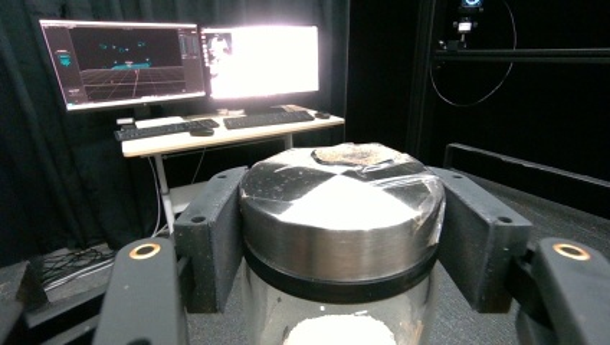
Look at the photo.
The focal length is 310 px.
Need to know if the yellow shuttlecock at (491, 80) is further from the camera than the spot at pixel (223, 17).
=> not found
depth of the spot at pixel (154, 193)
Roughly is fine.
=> 6 feet
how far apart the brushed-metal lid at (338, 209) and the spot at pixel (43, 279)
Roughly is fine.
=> 8 feet
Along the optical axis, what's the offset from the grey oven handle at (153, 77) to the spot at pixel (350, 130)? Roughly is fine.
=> not in this picture
